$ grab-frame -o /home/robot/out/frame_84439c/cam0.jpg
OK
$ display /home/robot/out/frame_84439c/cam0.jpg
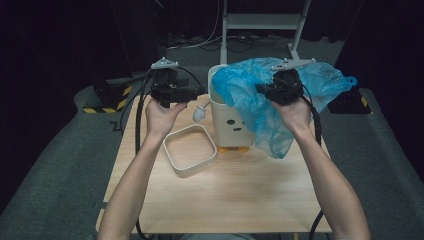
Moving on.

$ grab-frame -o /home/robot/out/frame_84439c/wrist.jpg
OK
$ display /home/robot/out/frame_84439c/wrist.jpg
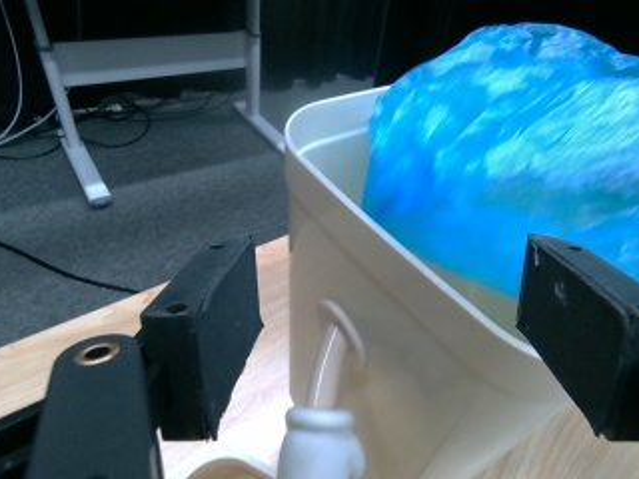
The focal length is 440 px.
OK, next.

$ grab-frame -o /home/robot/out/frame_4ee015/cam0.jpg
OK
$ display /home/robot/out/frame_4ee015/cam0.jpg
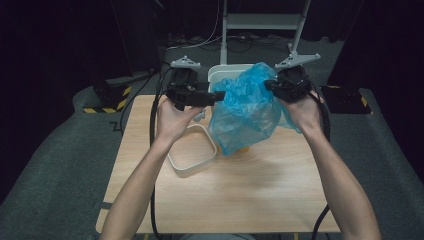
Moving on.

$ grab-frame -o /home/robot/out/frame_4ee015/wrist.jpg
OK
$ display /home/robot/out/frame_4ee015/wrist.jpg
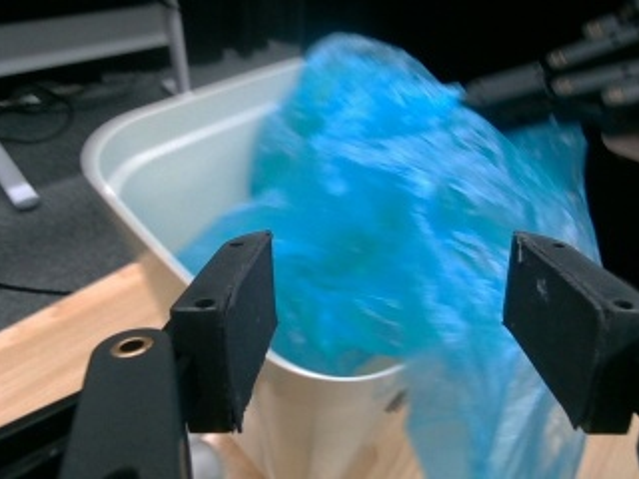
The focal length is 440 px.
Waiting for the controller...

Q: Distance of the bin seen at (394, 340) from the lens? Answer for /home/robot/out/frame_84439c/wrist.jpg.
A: ~0.6 ft
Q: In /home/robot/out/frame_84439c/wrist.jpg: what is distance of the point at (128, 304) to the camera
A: ~1.5 ft
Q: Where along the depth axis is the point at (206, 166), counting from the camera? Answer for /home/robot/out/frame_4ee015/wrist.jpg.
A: ~0.8 ft
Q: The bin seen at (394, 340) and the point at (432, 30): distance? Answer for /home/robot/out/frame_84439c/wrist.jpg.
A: ~4.7 ft
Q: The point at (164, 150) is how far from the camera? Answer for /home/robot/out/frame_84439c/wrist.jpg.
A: ~5.8 ft
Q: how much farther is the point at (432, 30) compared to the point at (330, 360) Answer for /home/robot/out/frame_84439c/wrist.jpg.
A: ~3.9 ft
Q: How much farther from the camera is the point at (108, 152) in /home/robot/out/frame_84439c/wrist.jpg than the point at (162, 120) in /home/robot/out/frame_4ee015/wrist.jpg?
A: 4.9 ft
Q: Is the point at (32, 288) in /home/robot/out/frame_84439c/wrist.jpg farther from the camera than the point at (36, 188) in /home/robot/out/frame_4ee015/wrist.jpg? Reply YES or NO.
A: NO
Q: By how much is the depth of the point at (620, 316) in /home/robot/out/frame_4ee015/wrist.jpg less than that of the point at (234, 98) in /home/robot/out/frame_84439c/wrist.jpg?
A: 6.9 ft
